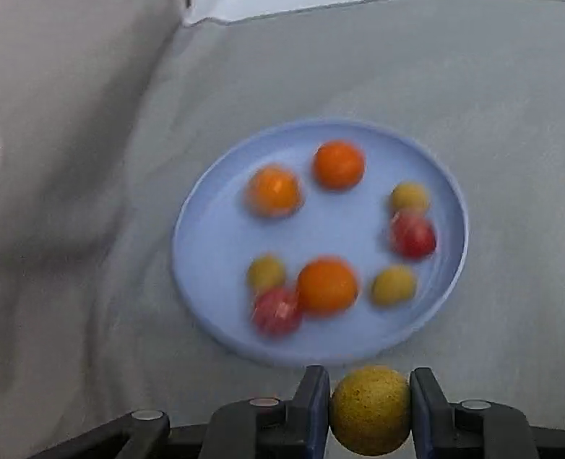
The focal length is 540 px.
distance between the light blue plate @ <222, 324> and the grey pillow @ <27, 71> (centimetres) ... 21.2
the grey pillow @ <27, 71> distance from lens (centimetres) ... 31.9
the yellow-green round fruit @ <370, 411> or the light blue plate @ <222, 324> in front ... yellow-green round fruit
lens-to-point <227, 93> distance (centimetres) ... 49.1
point <163, 197> camera range (centimetres) ... 41.9
range to point <141, 95> (centimetres) ... 46.0
nearest to cam (point <242, 25>|point <204, 319>) ... point <204, 319>
point <48, 24> depth (from camera) (centimetres) ... 34.9
